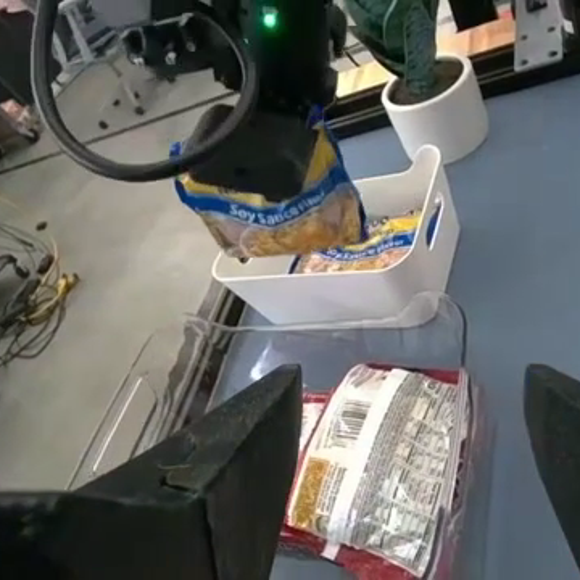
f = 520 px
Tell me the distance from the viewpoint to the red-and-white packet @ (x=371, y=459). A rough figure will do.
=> About 297 mm
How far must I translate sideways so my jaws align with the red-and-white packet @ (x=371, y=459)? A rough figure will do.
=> Left: 8 mm
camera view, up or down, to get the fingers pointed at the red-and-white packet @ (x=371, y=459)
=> Down
